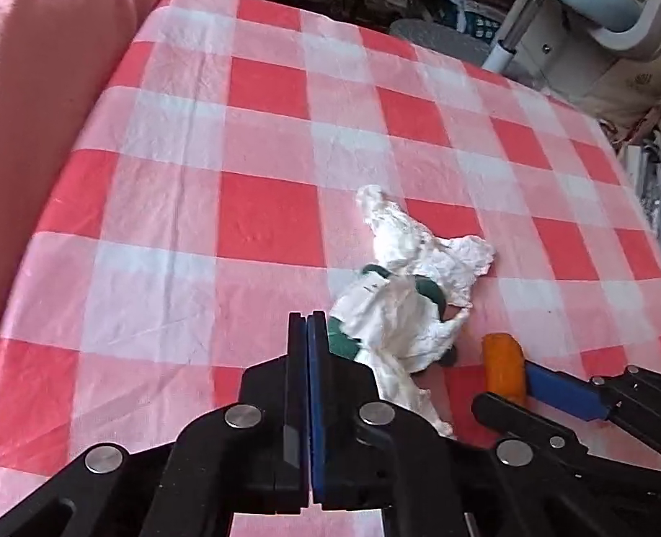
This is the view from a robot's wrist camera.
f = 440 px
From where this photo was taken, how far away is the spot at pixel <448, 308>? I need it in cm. Estimated at 24.0 cm.
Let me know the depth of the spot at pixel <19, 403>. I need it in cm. I'd say 13.9 cm.
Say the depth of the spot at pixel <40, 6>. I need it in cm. About 19.7 cm from the camera.
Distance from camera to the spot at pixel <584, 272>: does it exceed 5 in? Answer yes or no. Yes
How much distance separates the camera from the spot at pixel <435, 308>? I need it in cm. Approximately 19.7 cm.
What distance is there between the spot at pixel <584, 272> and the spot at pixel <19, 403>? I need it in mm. 358 mm or so.
